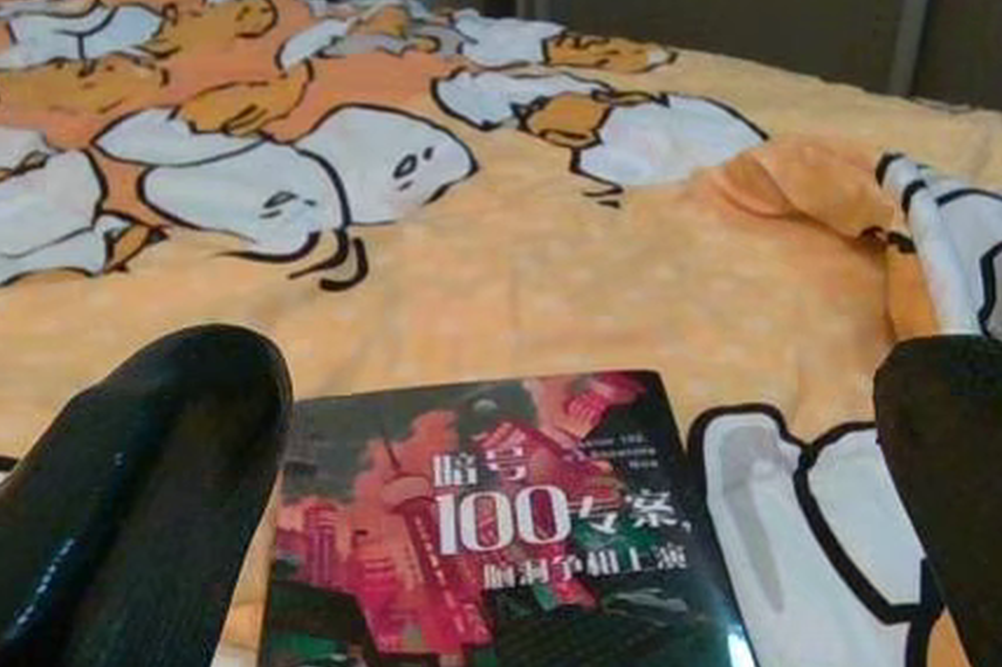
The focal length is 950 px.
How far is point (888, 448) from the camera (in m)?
0.104
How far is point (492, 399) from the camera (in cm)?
34.8
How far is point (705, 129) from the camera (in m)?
0.629
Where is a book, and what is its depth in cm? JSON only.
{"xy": [525, 637], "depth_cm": 26.9}
